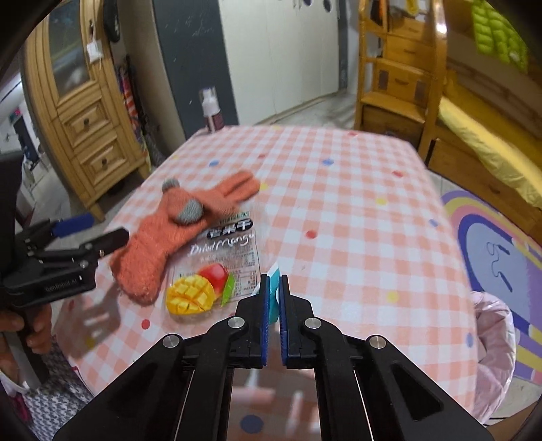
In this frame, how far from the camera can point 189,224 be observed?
18.1 cm

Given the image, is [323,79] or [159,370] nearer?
[159,370]

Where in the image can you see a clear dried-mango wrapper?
[216, 267]

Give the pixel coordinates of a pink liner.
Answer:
(494, 356)

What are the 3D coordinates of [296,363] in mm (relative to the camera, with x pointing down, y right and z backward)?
(48, 8, -64)

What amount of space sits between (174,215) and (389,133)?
1385 millimetres

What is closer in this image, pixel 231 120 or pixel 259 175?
pixel 259 175

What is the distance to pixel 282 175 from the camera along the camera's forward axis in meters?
0.253

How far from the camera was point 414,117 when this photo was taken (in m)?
0.849

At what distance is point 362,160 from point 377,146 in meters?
0.067

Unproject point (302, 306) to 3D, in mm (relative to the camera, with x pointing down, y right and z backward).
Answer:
(34, 13, -90)

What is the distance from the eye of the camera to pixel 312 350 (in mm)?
66

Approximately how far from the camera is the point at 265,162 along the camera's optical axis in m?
0.278

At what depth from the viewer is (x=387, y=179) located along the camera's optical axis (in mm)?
236

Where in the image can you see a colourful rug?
[501, 258]

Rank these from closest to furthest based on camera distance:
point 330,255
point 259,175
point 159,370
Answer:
point 159,370
point 330,255
point 259,175

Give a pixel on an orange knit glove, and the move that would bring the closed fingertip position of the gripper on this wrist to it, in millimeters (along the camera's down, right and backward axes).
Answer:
(176, 234), offset (-33, -89, -45)

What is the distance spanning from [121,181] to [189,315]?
4.719ft

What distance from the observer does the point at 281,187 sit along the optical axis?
0.238 m

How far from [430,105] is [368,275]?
1166 mm

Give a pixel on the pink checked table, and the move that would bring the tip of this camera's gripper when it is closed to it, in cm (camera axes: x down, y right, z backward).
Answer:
(356,210), offset (-5.8, 8.4, -7.5)

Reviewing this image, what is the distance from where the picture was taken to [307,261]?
0.171m
